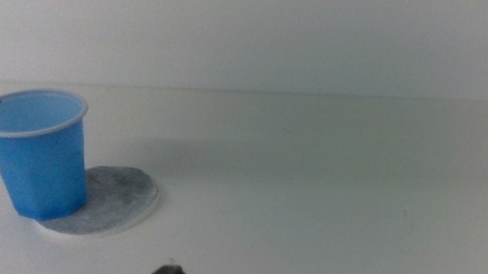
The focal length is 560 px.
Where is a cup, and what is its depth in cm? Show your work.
Pixel: (27, 122)
Edge pixels: (29, 91), (29, 217)
Size in the image = 217 - 91 = 126 px
True size ≈ 9.2 cm
Distance from the camera = focal length × true size / size in the image = 560 × 9.2 / 126 = 40.9 cm
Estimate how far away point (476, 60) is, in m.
0.629
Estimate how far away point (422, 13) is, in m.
0.602
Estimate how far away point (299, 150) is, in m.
0.528
